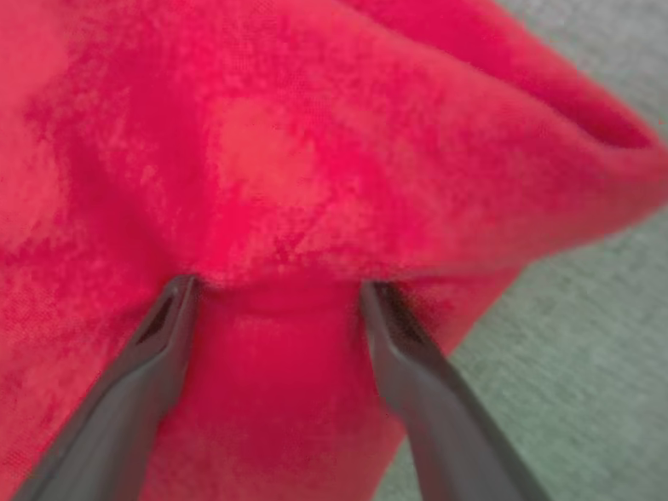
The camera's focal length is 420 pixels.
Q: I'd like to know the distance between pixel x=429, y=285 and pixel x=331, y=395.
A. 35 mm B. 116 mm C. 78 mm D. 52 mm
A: A.
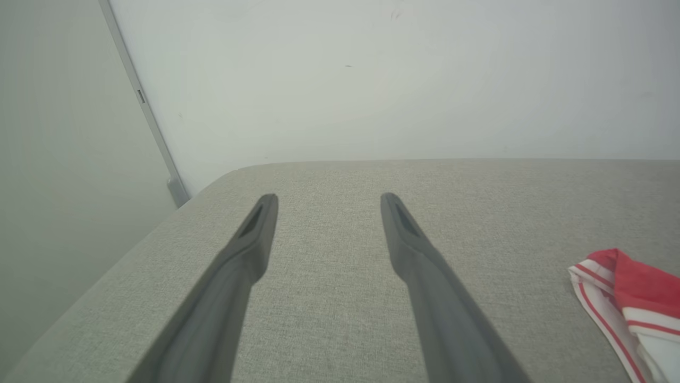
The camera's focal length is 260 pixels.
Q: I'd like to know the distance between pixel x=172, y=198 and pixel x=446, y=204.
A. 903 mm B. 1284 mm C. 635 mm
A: A.
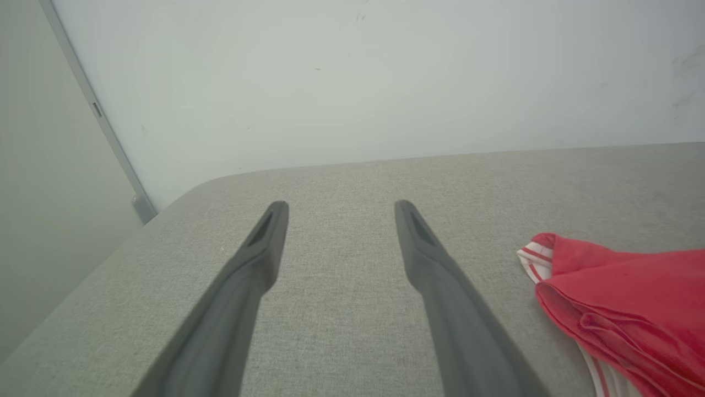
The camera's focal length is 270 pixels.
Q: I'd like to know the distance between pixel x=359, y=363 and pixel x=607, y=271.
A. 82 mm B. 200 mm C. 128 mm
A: B.
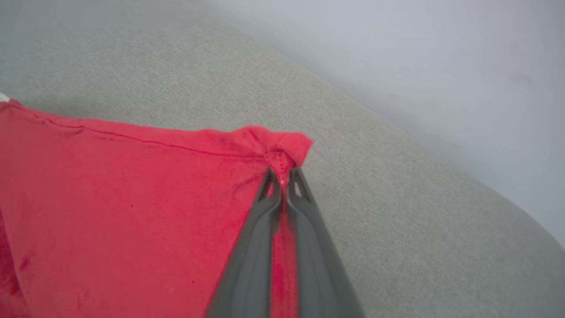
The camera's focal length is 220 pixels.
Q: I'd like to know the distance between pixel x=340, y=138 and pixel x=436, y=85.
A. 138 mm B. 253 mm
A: B.
